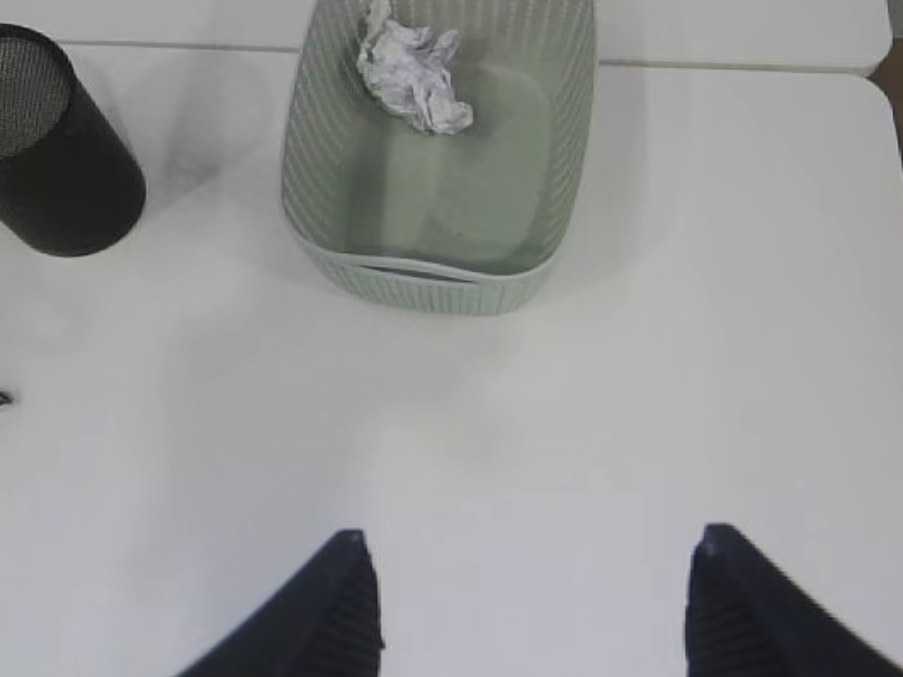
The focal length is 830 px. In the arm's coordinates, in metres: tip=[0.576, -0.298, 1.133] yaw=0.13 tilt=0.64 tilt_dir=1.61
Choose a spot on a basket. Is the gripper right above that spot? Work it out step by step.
Basket: pixel (441, 206)
Spot straight below the gripper: (474, 552)
Gap right in the picture ≈ -0.022 m
Gap up in the picture ≈ 0.213 m
Picture right, in the arm's axes = (cos(yaw), sin(yaw)) = (cos(0.13), sin(0.13)) = (0.992, 0.130)
Picture up, in the arm's axes = (-sin(yaw), cos(yaw)) = (-0.130, 0.992)
Move = gap right * picture right + gap up * picture up = -0.022 * (0.992, 0.130) + 0.213 * (-0.130, 0.992) = (-0.050, 0.208) m
Target = tip + move = (0.576, -0.298) + (-0.050, 0.208) = (0.526, -0.090) m
Distance to move = sqrt((-0.050)^2 + 0.208^2) = 0.214 m
Lined up (within 0.02 m)? 0.214 >= 0.02, so no
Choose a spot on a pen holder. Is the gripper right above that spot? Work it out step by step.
Pen holder: pixel (50, 145)
Spot straight below the gripper: (474, 552)
Gap right in the picture ≈ -0.208 m
Gap up in the picture ≈ 0.197 m
Picture right, in the arm's axes = (cos(yaw), sin(yaw)) = (cos(0.13), sin(0.13)) = (0.992, 0.130)
Picture up, in the arm's axes = (-sin(yaw), cos(yaw)) = (-0.130, 0.992)
Move = gap right * picture right + gap up * picture up = -0.208 * (0.992, 0.130) + 0.197 * (-0.130, 0.992) = (-0.232, 0.168) m
Target = tip + move = (0.576, -0.298) + (-0.232, 0.168) = (0.344, -0.130) m
Distance to move = sqrt((-0.232)^2 + 0.168^2) = 0.286 m
Lined up (within 0.02 m)? 0.286 >= 0.02, so no
